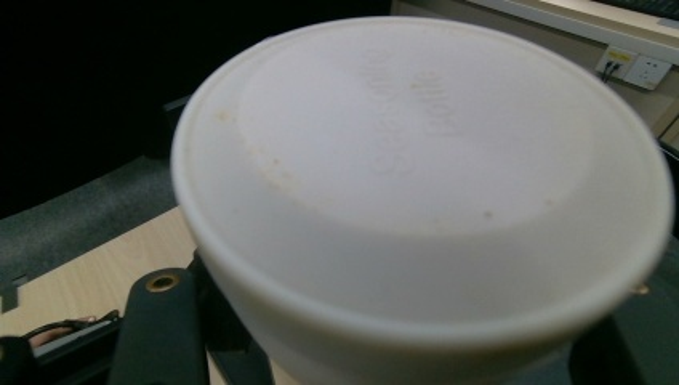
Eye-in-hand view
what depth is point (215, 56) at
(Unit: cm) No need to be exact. 132 centimeters
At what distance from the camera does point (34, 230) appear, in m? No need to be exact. 1.27 meters
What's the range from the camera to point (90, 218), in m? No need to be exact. 1.33 meters
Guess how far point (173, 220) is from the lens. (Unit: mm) 620 millimeters
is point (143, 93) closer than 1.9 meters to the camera Yes
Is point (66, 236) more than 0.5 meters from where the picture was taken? Yes
